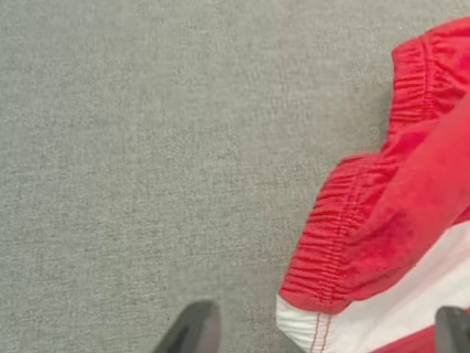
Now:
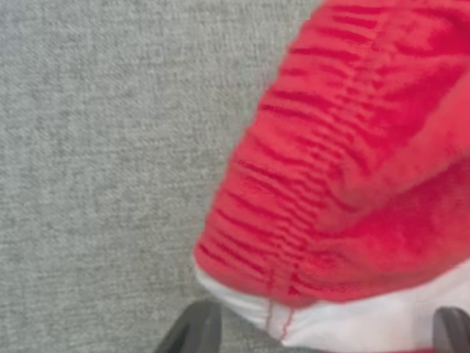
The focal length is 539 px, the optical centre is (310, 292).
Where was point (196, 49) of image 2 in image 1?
[257, 201]
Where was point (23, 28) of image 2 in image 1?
[169, 195]
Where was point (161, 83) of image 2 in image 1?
[239, 218]
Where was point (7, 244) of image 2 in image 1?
[156, 298]
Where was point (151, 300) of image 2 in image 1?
[232, 325]
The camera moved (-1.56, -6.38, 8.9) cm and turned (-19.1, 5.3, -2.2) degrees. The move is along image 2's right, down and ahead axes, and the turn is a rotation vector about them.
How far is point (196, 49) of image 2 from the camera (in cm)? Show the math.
Same point in image 1: (257, 201)
Lens distortion: small
Without the rotation = (257, 201) rotated by (19.1, -5.3, 2.2) degrees = (203, -9)
Shift in y = -9 − 49 = -58 px
Pixels from centre = -9 − 292 = -301 px
Depth = (focal length × move down − pixels from centre × move ahead) / shift = (539 × (-6.38) − (-301) × 8.9) / (-58) = (-3438.82 − (-2678.9)) / (-58) = -759.92 / (-58) = 13.1 cm
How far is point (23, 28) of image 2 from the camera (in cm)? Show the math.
Same point in image 1: (169, 195)
Lens distortion: too large to triangulate
Depth by eye ≈ 12.8 cm
